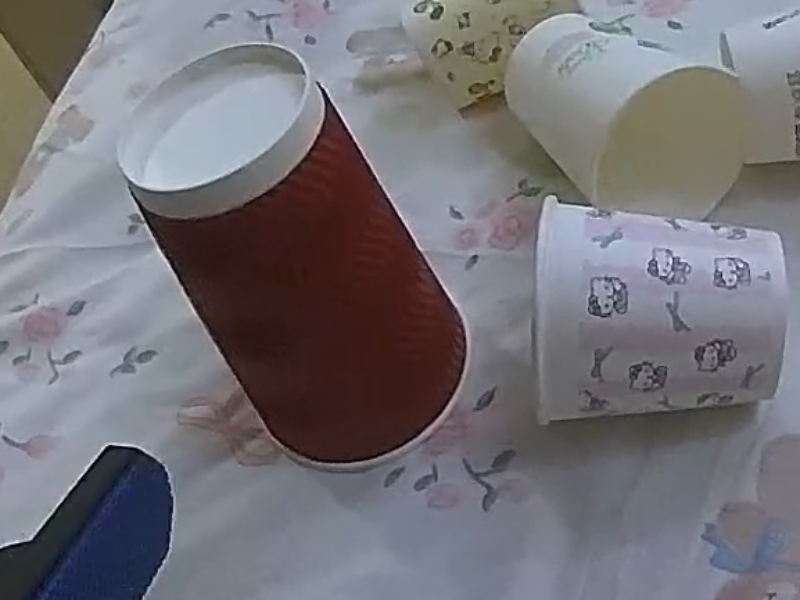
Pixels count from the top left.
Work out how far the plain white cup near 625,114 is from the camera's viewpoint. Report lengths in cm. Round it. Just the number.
27
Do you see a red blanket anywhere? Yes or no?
no
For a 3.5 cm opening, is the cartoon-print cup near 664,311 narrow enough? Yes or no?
no
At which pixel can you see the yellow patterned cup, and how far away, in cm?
480,17, 35 cm
